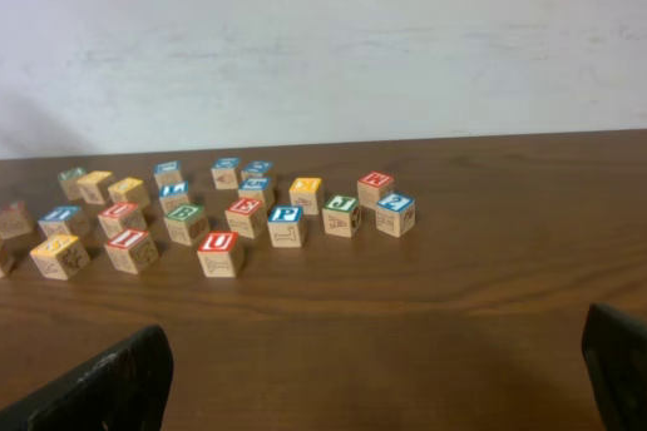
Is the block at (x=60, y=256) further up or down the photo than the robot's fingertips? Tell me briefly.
The block at (x=60, y=256) is further up in the photo.
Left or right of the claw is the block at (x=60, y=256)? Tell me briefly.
Looks like left.
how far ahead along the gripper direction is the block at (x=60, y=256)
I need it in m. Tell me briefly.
About 0.247 metres.
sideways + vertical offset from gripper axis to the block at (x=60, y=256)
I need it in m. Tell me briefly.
Move the gripper 0.284 metres left and 0.129 metres down.
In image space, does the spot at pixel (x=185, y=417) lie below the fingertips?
Yes.
